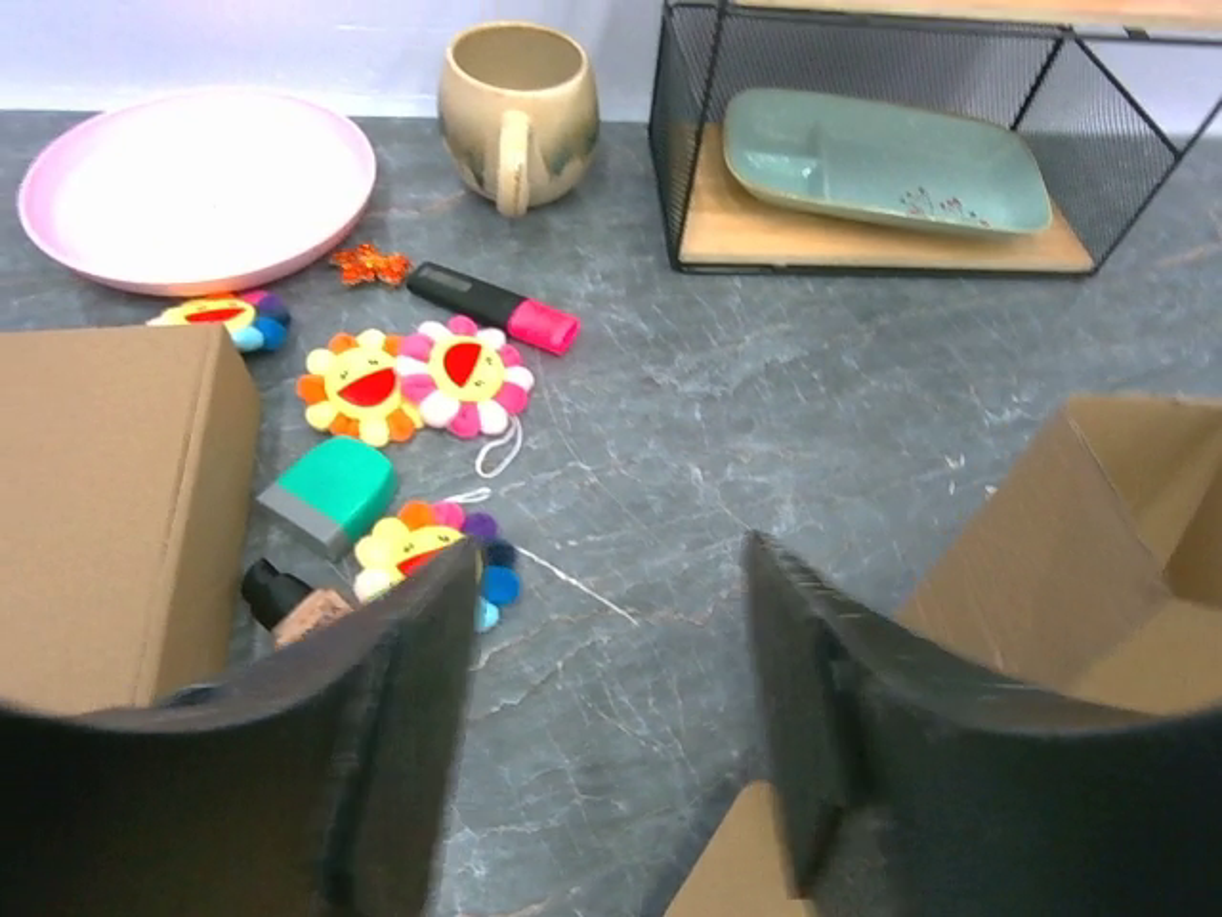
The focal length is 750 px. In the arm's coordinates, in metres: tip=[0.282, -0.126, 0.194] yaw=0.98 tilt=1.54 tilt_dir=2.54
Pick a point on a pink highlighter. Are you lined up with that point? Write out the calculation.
Pink highlighter: at (531, 323)
Going straight down, the gripper lands at: (573, 793)
Offset right in the image ~ -0.033 m
Offset up in the image ~ 0.241 m
Image right, in the arm's axes = (cos(yaw), sin(yaw)) = (cos(0.98), sin(0.98)) = (0.557, 0.830)
Image up, in the arm's axes = (-sin(yaw), cos(yaw)) = (-0.830, 0.557)
Move = offset right * image right + offset up * image up = -0.033 * (0.557, 0.830) + 0.241 * (-0.830, 0.557) = (-0.218, 0.107) m
Target = tip + move = (0.282, -0.126) + (-0.218, 0.107) = (0.064, -0.019) m
Distance to move = sqrt((-0.218)**2 + 0.107**2) = 0.243 m
Lined up (within 0.02 m)? 0.243 >= 0.02, so no
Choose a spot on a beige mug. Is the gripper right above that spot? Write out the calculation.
Beige mug: at (520, 96)
Going straight down, the gripper lands at: (573, 793)
Offset right in the image ~ -0.046 m
Offset up in the image ~ 0.347 m
Image right, in the arm's axes = (cos(yaw), sin(yaw)) = (cos(0.98), sin(0.98)) = (0.557, 0.830)
Image up, in the arm's axes = (-sin(yaw), cos(yaw)) = (-0.830, 0.557)
Move = offset right * image right + offset up * image up = -0.046 * (0.557, 0.830) + 0.347 * (-0.830, 0.557) = (-0.314, 0.155) m
Target = tip + move = (0.282, -0.126) + (-0.314, 0.155) = (-0.032, 0.029) m
Distance to move = sqrt((-0.314)**2 + 0.155**2) = 0.350 m
Lined up (within 0.02 m)? 0.350 >= 0.02, so no
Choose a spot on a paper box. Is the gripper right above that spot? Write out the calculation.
Paper box: at (128, 421)
Going straight down, the gripper lands at: (573, 793)
Offset right in the image ~ -0.188 m
Offset up in the image ~ 0.122 m
Image right, in the arm's axes = (cos(yaw), sin(yaw)) = (cos(0.98), sin(0.98)) = (0.557, 0.830)
Image up, in the arm's axes = (-sin(yaw), cos(yaw)) = (-0.830, 0.557)
Move = offset right * image right + offset up * image up = -0.188 * (0.557, 0.830) + 0.122 * (-0.830, 0.557) = (-0.206, -0.088) m
Target = tip + move = (0.282, -0.126) + (-0.206, -0.088) = (0.076, -0.214) m
Distance to move = sqrt((-0.206)**2 + (-0.088)**2) = 0.224 m
Lined up (within 0.02 m)? 0.224 >= 0.02, so no
